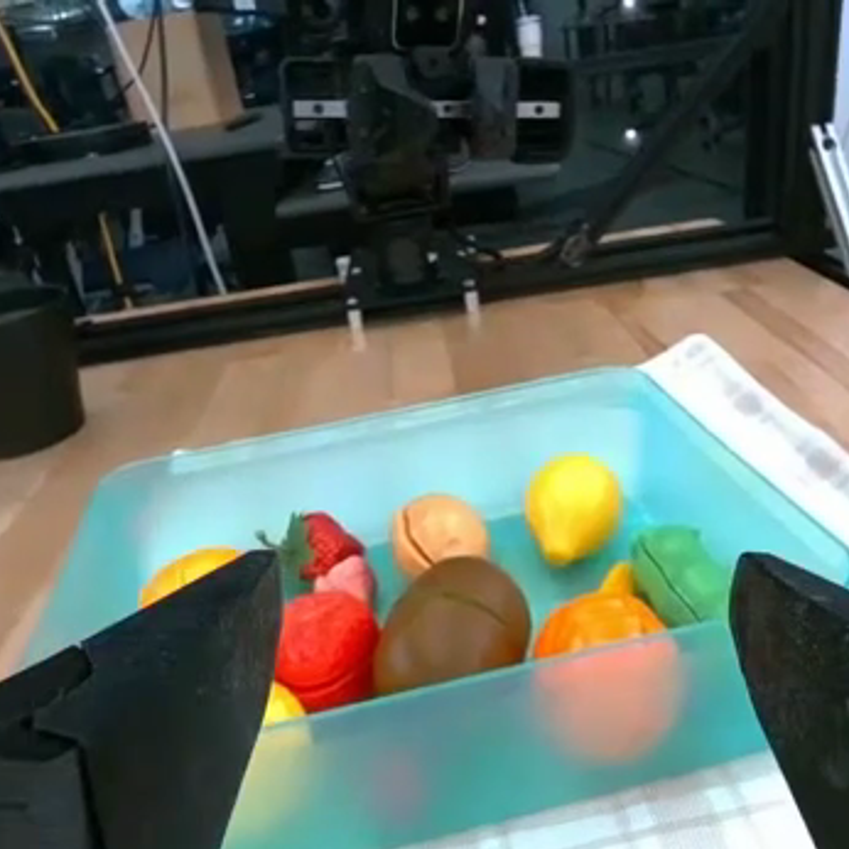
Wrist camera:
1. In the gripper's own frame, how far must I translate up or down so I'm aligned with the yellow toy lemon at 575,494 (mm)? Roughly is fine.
down 82
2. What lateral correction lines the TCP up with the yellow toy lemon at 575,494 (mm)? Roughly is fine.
right 49
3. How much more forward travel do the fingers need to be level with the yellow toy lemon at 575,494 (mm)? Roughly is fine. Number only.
225
